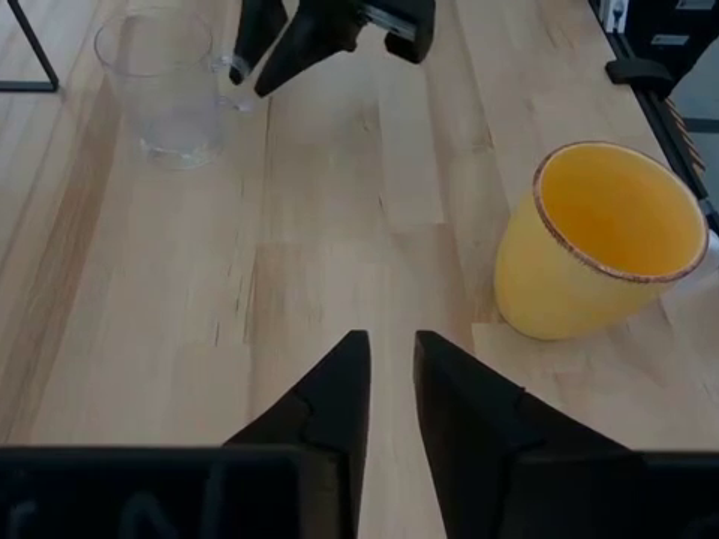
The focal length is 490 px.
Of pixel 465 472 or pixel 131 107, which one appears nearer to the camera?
pixel 465 472

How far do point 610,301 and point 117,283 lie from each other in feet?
0.946

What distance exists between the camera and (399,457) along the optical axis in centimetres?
27.0

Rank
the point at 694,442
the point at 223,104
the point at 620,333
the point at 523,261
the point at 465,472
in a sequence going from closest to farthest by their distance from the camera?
the point at 465,472, the point at 523,261, the point at 694,442, the point at 620,333, the point at 223,104

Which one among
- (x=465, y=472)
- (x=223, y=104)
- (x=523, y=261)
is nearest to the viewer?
(x=465, y=472)

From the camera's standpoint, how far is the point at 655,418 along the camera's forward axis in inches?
11.65

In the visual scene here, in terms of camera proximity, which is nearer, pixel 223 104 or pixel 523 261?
pixel 523 261

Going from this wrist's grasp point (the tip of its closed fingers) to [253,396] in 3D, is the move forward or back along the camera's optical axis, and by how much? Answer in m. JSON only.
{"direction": "forward", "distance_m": 0.171}

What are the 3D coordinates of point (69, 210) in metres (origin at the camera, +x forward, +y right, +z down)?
(0.335, -0.202, -0.041)

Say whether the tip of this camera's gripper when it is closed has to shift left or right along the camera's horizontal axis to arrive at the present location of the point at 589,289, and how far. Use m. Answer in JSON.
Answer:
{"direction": "right", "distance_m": 0.102}

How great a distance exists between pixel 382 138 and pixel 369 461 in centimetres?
25.1

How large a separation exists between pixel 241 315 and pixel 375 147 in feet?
0.580

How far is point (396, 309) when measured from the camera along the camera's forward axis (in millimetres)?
318

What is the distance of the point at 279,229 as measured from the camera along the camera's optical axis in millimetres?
343

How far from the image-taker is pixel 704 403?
304 millimetres

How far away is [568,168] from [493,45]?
270 millimetres

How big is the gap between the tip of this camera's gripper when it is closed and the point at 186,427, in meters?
0.202

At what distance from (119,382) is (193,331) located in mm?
50

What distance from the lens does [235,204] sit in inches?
13.80

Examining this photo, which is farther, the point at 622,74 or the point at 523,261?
the point at 622,74

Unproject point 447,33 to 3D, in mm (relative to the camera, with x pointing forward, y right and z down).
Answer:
(483, 87, -234)

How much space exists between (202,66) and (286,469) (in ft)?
1.064

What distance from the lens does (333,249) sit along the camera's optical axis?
13.31 inches

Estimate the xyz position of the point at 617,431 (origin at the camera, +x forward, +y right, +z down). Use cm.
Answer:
(28.9, 15.5, 9.8)

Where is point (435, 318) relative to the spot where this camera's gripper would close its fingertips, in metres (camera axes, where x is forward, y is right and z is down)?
(0.208, 0.040, 0.012)

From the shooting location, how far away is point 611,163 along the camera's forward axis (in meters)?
0.268

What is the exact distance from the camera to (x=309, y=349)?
0.298m
